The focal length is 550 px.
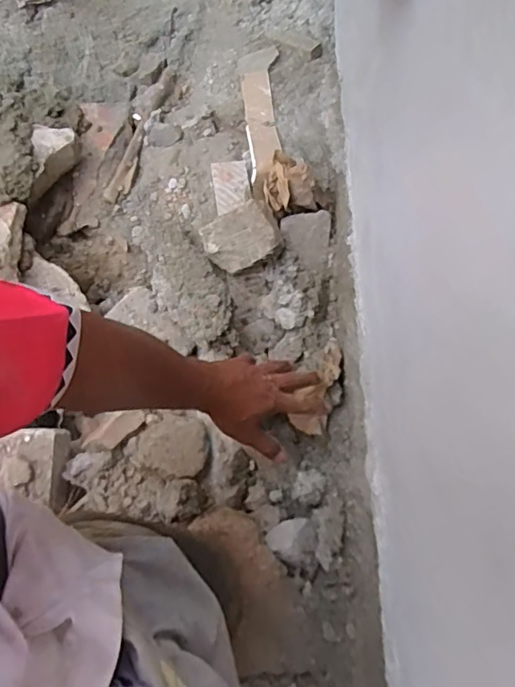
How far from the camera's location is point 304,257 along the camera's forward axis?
862 mm

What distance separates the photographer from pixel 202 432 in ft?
2.46

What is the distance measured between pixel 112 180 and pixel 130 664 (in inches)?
28.61

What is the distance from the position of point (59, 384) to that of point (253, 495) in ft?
1.41

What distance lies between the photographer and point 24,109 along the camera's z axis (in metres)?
0.92

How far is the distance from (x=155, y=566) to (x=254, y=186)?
0.54 metres

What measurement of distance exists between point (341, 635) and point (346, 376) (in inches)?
11.03

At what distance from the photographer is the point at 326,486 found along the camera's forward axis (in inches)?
27.83

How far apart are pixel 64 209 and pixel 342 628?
0.71 m

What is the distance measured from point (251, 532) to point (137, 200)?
545 millimetres

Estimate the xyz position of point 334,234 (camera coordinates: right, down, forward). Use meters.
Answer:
(0.118, -0.172, 0.848)

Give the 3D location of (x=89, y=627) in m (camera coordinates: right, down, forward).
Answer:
(-0.105, 0.169, 0.380)

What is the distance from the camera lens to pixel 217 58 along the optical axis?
969 mm

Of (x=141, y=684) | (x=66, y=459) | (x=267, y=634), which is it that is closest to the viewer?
(x=141, y=684)

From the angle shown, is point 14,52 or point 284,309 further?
point 14,52

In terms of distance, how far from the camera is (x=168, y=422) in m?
0.77

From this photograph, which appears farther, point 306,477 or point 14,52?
point 14,52

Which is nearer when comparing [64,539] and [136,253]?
[64,539]

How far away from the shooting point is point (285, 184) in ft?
2.62

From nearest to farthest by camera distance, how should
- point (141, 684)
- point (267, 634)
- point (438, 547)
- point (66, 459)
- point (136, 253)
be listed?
point (141, 684), point (438, 547), point (267, 634), point (66, 459), point (136, 253)

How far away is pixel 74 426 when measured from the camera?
88.4cm

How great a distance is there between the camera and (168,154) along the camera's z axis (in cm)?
91.9

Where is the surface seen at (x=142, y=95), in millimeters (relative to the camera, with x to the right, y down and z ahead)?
(-228, -489, 1018)
